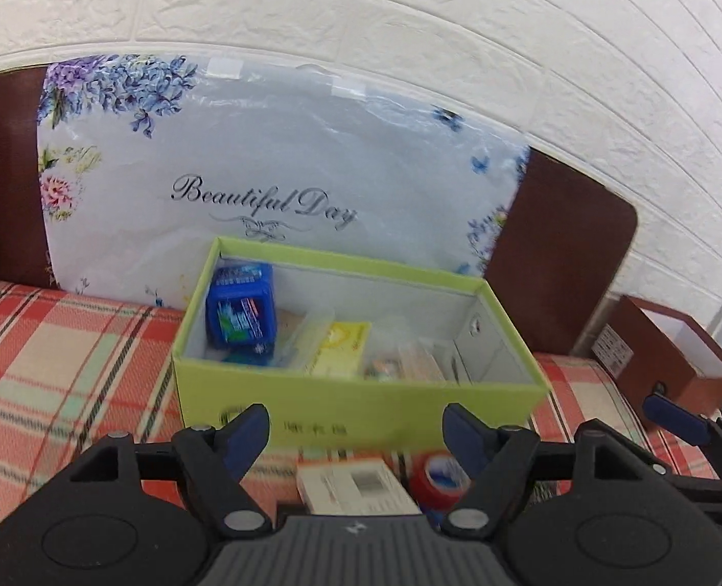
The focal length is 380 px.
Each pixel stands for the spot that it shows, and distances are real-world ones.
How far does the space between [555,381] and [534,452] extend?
39.8 centimetres

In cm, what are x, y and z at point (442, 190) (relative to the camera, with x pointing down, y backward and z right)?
(-9.9, -34.8, 7.7)

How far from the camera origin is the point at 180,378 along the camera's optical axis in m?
0.21

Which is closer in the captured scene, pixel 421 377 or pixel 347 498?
pixel 347 498

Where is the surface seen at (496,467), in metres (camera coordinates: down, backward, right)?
(0.040, -0.077, 0.031)

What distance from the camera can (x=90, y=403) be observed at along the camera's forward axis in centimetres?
24.0

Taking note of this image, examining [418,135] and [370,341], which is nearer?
[418,135]

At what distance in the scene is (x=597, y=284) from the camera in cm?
43.9

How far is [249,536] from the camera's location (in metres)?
0.05

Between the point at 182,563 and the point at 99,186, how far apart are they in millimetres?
361

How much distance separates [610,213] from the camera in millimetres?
385

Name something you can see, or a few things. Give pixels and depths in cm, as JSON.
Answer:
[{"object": "yellow packet", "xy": [342, 347], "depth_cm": 33.0}, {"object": "blue packet", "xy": [241, 311], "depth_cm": 30.0}, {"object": "white carton", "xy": [355, 484], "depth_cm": 23.0}, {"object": "lime green open box", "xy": [362, 405], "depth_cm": 24.5}, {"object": "red round tin", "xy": [439, 480], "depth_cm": 24.0}]

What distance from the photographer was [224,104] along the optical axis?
0.912ft

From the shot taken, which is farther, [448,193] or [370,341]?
[370,341]

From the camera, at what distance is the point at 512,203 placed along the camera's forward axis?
0.36 meters

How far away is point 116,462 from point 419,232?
0.33m

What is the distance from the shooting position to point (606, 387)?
0.44 m

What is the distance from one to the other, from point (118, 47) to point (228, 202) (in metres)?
0.20
